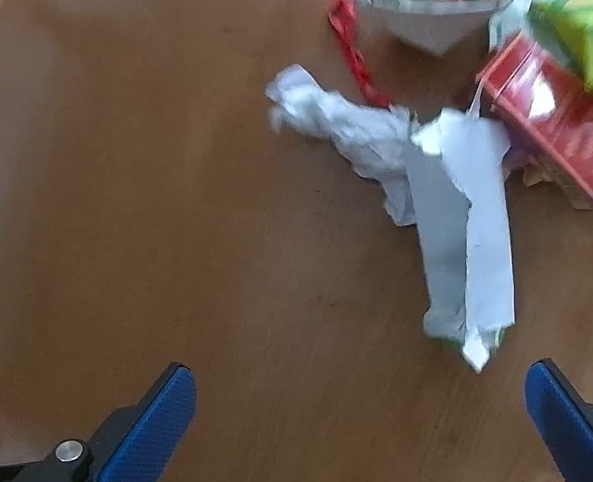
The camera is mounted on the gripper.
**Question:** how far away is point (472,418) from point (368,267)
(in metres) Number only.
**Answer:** 0.110

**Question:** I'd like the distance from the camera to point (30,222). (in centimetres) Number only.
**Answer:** 29.2

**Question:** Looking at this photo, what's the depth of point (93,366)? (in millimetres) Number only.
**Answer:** 272

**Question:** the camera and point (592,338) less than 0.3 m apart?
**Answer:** yes

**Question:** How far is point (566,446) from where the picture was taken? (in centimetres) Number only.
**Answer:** 7.4

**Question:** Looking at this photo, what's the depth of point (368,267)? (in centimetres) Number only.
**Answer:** 22.3

